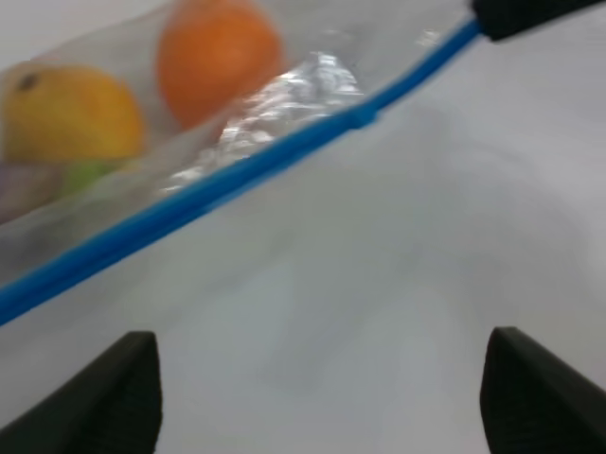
> Is the gripper currently to the right of the blue zipper strip, so that it must move left?
yep
> Tell me the along-axis distance from the gripper's tips to the blue zipper strip. Reply in plain English.
The blue zipper strip: 0.075 m.
